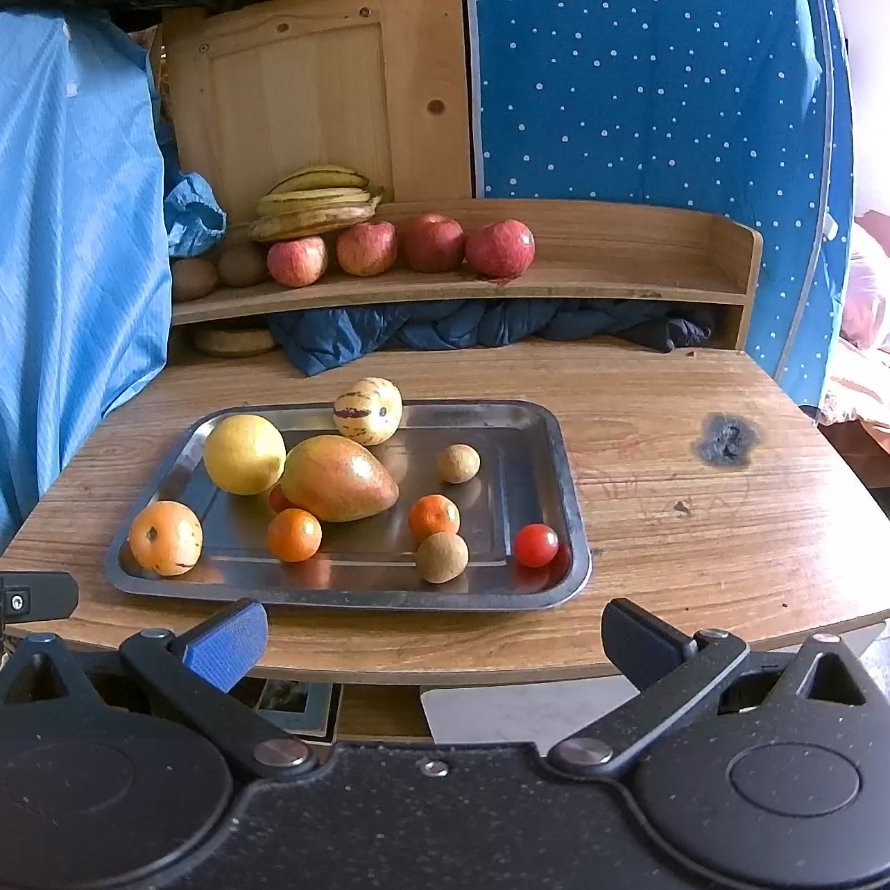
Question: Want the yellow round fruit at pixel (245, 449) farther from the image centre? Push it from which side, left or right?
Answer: right

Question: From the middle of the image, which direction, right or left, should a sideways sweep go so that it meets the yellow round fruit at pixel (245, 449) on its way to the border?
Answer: left

